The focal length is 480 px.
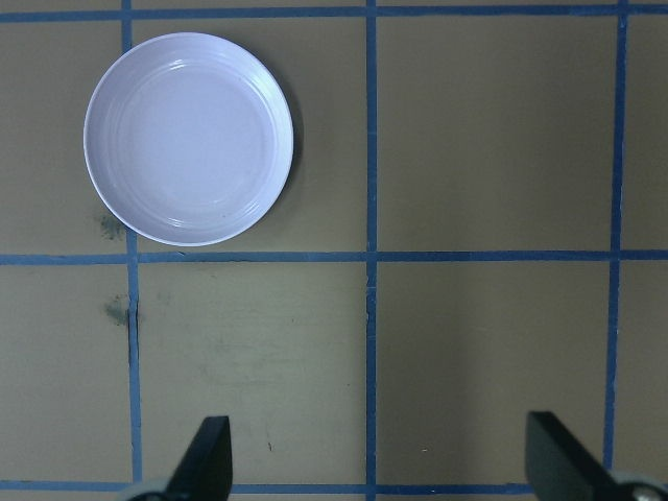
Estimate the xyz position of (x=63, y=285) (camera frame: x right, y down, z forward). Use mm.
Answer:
(-281, 38, 489)

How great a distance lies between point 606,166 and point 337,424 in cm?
37.1

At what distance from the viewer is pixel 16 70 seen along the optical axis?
1.569ft

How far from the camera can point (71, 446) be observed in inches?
19.57

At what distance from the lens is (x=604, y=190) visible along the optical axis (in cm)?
47.4

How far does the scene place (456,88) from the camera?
0.472m

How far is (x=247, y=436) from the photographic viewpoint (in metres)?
0.493

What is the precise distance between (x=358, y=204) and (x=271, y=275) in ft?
0.368

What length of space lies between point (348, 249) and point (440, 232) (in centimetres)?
9.4

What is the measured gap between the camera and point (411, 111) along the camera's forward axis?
1.555 ft

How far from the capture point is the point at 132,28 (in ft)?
1.557

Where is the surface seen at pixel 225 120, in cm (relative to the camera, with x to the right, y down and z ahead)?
(-11.2, -12.5, 47.4)

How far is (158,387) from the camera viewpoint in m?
0.492

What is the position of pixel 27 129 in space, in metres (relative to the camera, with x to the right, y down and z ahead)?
(-0.313, -0.118, 0.481)

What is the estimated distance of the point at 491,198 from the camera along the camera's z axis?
1.565ft

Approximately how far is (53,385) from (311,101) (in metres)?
0.391

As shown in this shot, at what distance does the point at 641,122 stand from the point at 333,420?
424 mm

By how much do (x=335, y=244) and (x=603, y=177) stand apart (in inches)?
10.71
